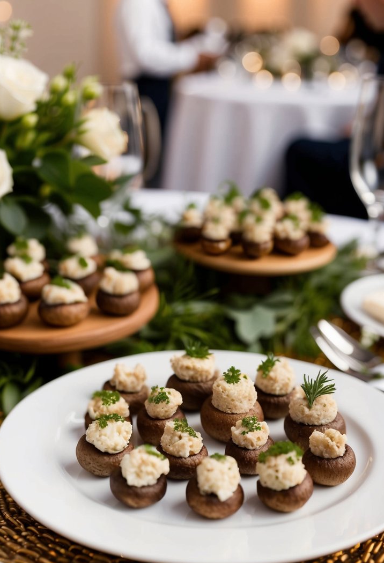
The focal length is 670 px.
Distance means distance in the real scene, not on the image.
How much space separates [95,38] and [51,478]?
29.3ft

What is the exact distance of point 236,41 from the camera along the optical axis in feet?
22.8

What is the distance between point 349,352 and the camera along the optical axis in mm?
920

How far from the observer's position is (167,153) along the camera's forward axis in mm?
3972

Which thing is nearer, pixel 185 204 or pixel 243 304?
pixel 243 304

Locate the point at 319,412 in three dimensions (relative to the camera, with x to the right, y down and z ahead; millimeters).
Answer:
(122, 125, 636)

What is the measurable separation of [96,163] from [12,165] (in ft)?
0.43

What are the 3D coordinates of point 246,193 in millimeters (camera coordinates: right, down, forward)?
(265, -430, 3259)

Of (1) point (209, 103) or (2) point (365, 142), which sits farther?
(1) point (209, 103)

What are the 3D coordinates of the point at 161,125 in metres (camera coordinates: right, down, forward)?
(-0.25, -1.24, 5.34)

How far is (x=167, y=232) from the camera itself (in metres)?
1.34

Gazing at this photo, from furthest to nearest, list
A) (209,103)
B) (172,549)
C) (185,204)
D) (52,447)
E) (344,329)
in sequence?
(209,103)
(185,204)
(344,329)
(52,447)
(172,549)

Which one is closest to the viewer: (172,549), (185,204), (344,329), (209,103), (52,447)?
(172,549)

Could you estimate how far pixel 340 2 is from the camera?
8.49 m

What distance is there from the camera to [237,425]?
618 millimetres

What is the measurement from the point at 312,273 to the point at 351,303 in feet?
0.60

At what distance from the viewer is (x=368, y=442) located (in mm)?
659

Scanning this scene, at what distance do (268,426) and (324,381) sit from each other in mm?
83

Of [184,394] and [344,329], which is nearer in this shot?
[184,394]

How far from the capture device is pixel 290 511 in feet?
1.81

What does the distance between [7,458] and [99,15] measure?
9.01 meters

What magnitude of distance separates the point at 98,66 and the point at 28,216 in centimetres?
838

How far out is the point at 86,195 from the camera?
3.43ft
